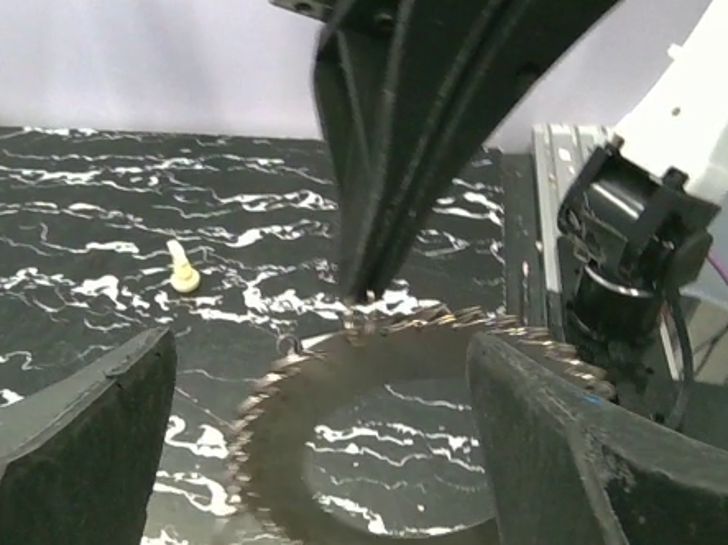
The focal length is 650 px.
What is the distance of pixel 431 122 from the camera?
16.5 cm

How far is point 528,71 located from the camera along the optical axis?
16.1 centimetres

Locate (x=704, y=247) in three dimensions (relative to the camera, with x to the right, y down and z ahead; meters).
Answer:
(0.212, -0.016, 0.411)

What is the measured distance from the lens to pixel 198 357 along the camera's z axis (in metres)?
0.495

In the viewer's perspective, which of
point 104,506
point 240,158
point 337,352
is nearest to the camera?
point 104,506

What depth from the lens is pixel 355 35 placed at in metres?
0.186

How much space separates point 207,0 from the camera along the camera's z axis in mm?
660

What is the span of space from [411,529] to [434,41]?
0.320 metres

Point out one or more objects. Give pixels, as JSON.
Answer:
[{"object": "keyring", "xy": [267, 435]}]

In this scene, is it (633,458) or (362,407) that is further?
(362,407)

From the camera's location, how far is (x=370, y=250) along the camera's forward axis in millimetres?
185

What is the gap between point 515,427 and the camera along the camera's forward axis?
0.112 m

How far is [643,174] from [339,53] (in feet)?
0.910

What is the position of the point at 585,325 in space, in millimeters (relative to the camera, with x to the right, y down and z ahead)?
(167, 40, 494)

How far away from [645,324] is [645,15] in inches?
12.97

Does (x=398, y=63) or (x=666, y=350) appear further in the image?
(x=666, y=350)

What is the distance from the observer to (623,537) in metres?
0.072

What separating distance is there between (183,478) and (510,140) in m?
0.510
